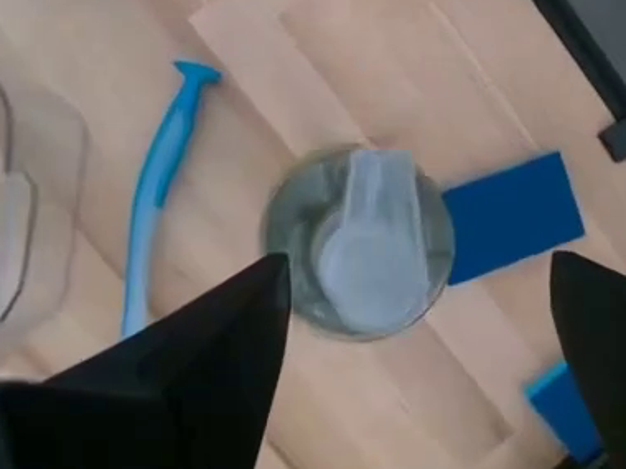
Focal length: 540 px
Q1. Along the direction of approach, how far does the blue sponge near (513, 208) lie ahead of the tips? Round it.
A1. About 9 in

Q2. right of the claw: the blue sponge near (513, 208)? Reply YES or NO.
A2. YES

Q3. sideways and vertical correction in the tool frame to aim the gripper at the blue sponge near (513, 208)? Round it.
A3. 3 in right, then 3 in down

